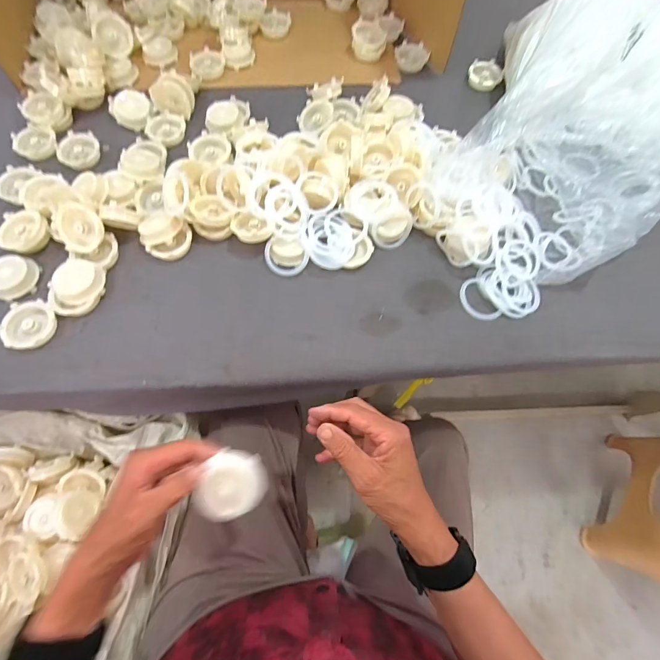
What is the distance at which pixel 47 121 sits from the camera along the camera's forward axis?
0.55 m

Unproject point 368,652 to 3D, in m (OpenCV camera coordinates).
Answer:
(0.037, 0.310, 0.348)

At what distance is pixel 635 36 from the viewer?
0.51 meters

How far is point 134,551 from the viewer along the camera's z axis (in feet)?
0.97

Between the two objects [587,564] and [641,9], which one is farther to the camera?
[587,564]

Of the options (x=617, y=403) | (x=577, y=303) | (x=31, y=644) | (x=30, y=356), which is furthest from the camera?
(x=617, y=403)

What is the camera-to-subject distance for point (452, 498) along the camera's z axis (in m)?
0.53

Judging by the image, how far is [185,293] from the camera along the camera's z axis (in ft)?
1.50

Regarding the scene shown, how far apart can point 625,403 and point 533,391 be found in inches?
9.81

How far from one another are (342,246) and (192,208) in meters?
0.20

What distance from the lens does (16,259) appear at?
44.8cm

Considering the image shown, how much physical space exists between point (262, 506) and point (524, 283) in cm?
44.9

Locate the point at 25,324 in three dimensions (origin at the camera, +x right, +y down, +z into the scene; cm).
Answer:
(-36.1, -0.6, 42.9)

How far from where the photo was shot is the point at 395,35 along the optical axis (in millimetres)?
683

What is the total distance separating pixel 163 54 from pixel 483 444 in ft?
3.94

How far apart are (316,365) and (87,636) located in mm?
313

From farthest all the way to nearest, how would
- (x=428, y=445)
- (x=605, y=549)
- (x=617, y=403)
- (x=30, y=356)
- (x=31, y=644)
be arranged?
(x=617, y=403)
(x=605, y=549)
(x=428, y=445)
(x=30, y=356)
(x=31, y=644)

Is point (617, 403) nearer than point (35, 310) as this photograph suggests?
No

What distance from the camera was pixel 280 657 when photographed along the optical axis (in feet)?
0.93

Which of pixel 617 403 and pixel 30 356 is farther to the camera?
pixel 617 403

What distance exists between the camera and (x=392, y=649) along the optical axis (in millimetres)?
363

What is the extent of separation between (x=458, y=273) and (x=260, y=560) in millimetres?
448

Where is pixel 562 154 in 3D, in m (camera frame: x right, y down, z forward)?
(0.365, -0.276, 0.582)
